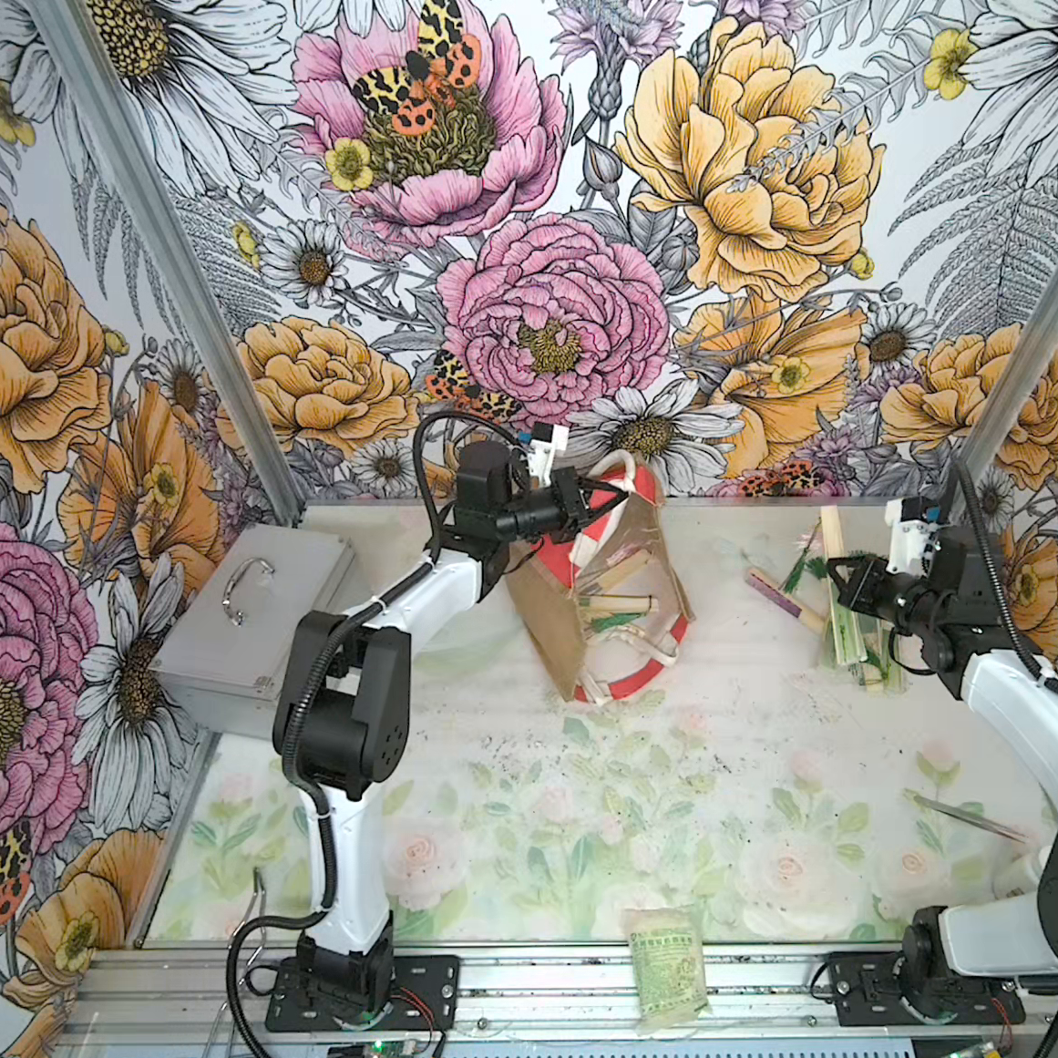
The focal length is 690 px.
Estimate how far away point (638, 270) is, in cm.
95.3
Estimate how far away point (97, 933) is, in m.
0.789
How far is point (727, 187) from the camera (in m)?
0.878
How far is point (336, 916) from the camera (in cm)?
62.1
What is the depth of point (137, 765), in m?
0.856
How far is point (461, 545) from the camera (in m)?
0.752
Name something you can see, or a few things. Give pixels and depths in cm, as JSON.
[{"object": "grey metal box with handle", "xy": [222, 661], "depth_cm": 85.9}, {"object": "green printed packet", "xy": [668, 942], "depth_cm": 76.3}]
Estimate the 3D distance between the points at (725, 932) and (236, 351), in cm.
103.5
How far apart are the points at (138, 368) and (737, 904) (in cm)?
97.9
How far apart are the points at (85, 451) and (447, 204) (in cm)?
52.0
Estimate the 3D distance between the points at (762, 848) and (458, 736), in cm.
42.3
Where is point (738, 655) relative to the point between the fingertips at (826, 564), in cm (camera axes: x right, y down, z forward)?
-8.0, 13.7, 16.0
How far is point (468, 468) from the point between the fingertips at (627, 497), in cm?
22.6
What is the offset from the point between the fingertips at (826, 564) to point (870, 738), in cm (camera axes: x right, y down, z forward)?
8.3, 23.9, 6.8
